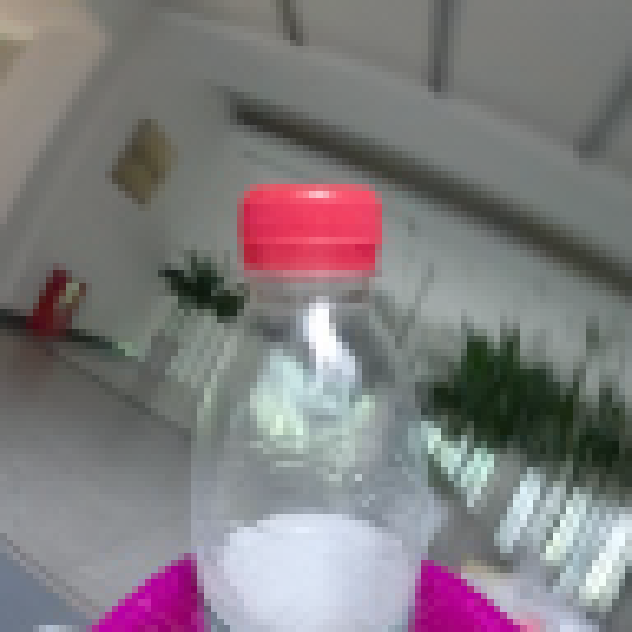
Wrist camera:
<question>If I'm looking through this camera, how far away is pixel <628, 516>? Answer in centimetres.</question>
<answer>Somewhere near 499.9 centimetres.</answer>
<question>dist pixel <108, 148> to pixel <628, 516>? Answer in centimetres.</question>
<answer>About 617.5 centimetres.</answer>
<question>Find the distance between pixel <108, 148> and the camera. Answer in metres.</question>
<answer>Close to 4.784 metres.</answer>
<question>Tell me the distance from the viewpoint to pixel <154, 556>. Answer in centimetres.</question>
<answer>177.9 centimetres or so.</answer>
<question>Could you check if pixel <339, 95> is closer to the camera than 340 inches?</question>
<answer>Yep.</answer>
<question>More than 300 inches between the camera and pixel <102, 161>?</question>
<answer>Nope.</answer>
